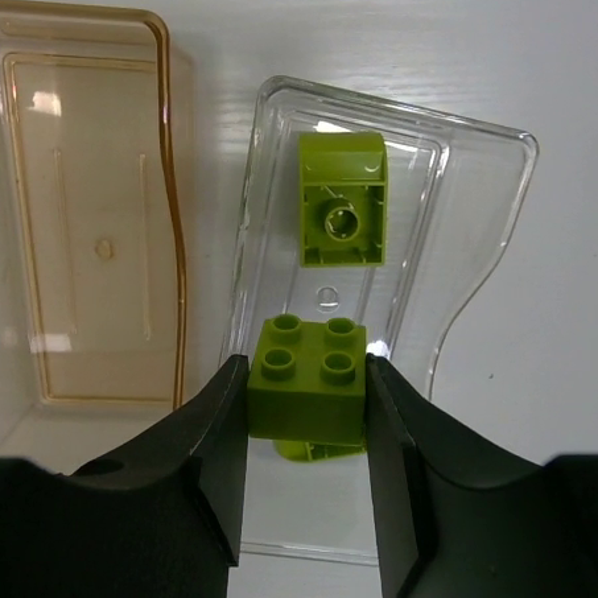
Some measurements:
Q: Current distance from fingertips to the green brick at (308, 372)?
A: 0.7 centimetres.
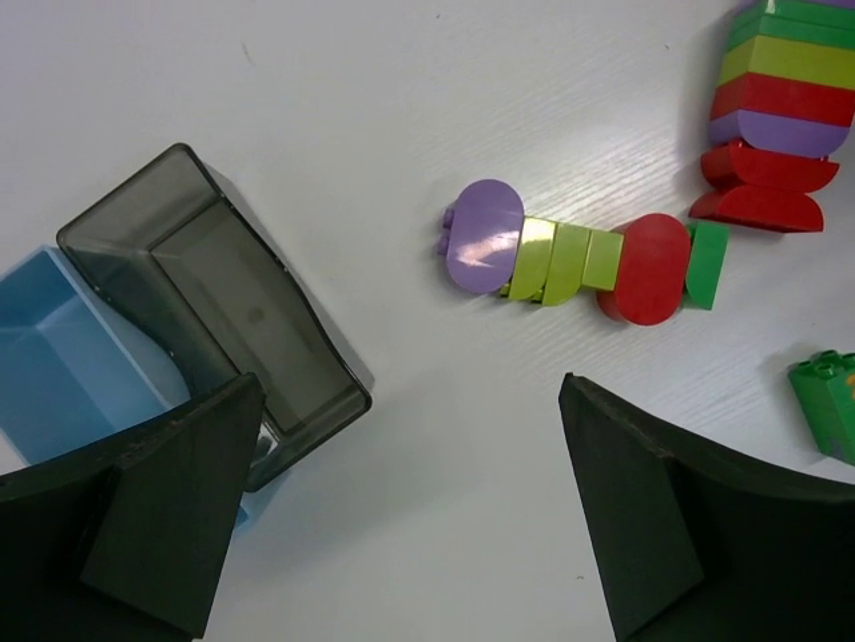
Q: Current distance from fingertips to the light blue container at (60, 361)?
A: 27.2 centimetres.
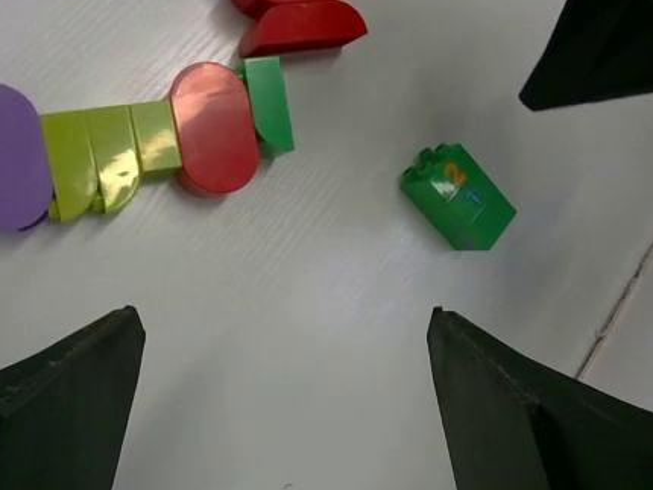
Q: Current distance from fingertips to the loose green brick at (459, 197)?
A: 21.6 centimetres.
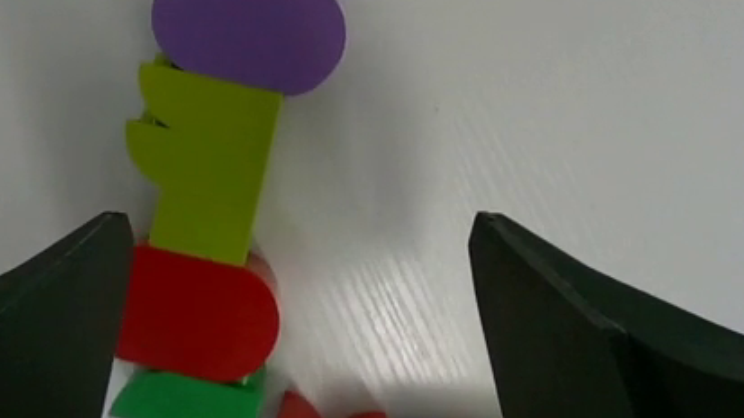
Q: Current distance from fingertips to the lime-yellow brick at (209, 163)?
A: 8.6 centimetres.
